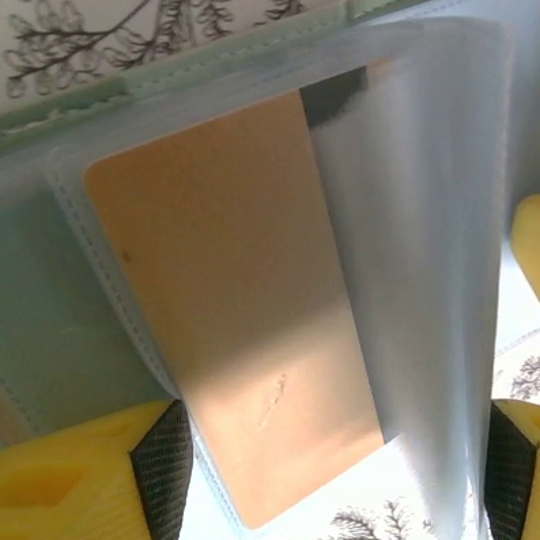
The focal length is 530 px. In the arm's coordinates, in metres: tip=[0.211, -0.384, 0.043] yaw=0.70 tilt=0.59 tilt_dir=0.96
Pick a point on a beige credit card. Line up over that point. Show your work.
Beige credit card: at (238, 286)
Going straight down, the gripper lands at: (276, 368)
Error right in the picture ≈ -0.007 m
Error up in the picture ≈ 0.021 m
Picture right, in the arm's axes = (cos(yaw), sin(yaw)) = (cos(0.70), sin(0.70)) = (0.765, 0.644)
Picture up, in the arm's axes = (-sin(yaw), cos(yaw)) = (-0.644, 0.765)
Move = error right * picture right + error up * picture up = -0.007 * (0.765, 0.644) + 0.021 * (-0.644, 0.765) = (-0.019, 0.012) m
Target = tip + move = (0.211, -0.384) + (-0.019, 0.012) = (0.192, -0.372) m
Distance to move = sqrt((-0.019)^2 + 0.012^2) = 0.022 m
Lined up before the move (within 0.02 m)? 0.022 >= 0.02, so no
